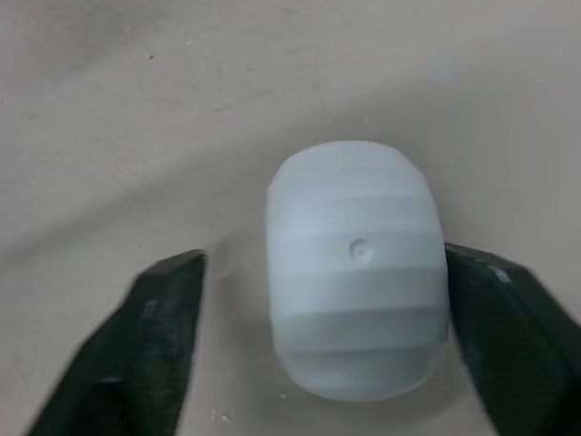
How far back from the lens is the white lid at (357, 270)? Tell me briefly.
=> Seen from the camera, the white lid at (357, 270) lies at a depth of 7.9 centimeters.
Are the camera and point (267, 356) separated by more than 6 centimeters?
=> yes
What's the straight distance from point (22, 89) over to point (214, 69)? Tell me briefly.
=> Measured point to point, point (22, 89) and point (214, 69) are 6.3 centimeters apart.
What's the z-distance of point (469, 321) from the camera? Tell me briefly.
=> Point (469, 321) is at a depth of 7.9 centimeters.
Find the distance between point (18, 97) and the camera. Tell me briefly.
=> In this image, the depth of point (18, 97) is roughly 12.2 centimeters.
